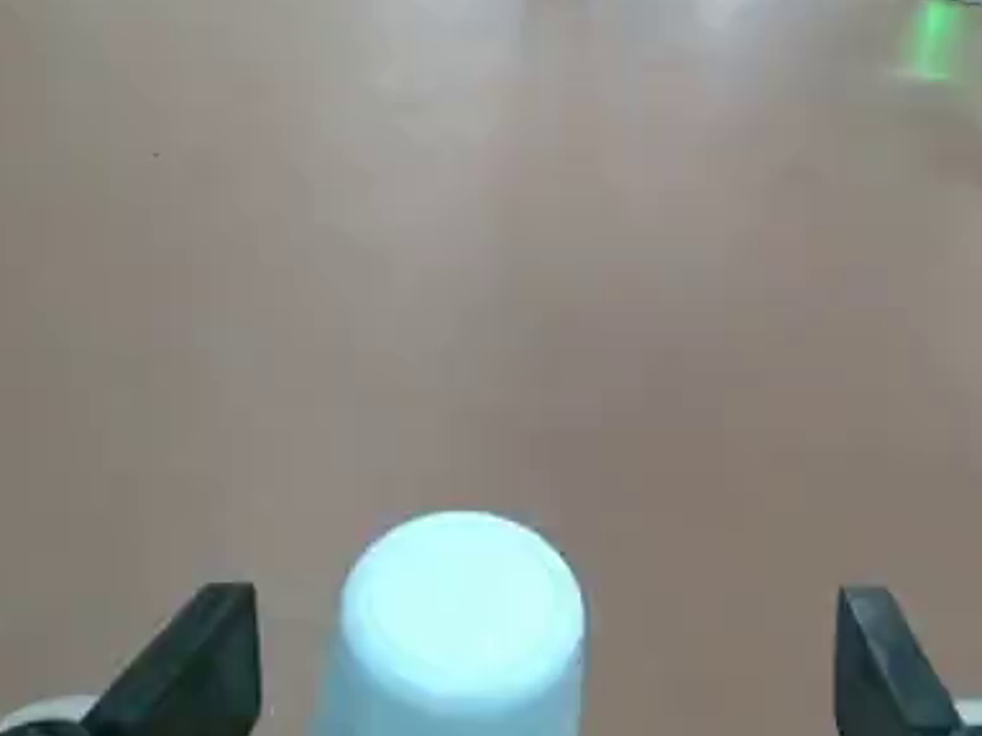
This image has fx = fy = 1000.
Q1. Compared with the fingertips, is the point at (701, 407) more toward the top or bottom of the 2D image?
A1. top

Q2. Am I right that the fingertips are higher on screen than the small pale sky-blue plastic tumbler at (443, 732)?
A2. yes

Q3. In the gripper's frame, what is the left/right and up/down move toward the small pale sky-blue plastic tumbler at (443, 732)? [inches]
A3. 1.1 left / 2.3 down

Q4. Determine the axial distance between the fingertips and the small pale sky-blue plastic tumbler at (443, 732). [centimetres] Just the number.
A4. 5.6

